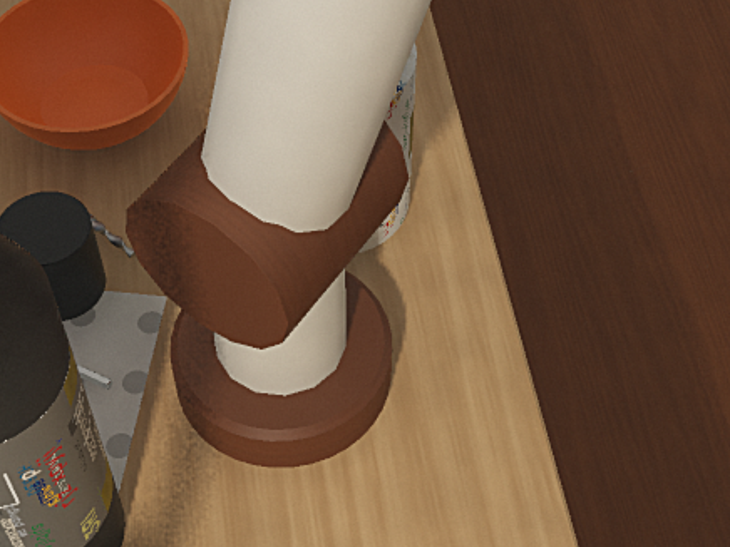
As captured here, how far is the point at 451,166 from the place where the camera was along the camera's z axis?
2.510 feet

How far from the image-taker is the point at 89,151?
2.529 ft

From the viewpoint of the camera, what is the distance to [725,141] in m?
1.689

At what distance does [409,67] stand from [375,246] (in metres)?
0.123

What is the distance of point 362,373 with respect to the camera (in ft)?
2.102

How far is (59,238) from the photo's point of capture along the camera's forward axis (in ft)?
2.193

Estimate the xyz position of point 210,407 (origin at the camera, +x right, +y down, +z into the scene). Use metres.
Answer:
(-0.074, 0.064, 0.629)

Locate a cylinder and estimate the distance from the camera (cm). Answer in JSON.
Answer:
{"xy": [59, 246], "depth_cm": 66.5}

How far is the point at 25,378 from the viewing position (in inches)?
18.55

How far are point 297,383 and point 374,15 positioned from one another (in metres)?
0.260

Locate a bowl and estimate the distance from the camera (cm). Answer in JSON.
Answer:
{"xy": [84, 64], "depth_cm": 80.4}

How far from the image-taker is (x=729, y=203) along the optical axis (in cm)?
162.9

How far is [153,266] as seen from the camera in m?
0.567

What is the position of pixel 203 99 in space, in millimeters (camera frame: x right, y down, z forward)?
(-98, -105, 796)
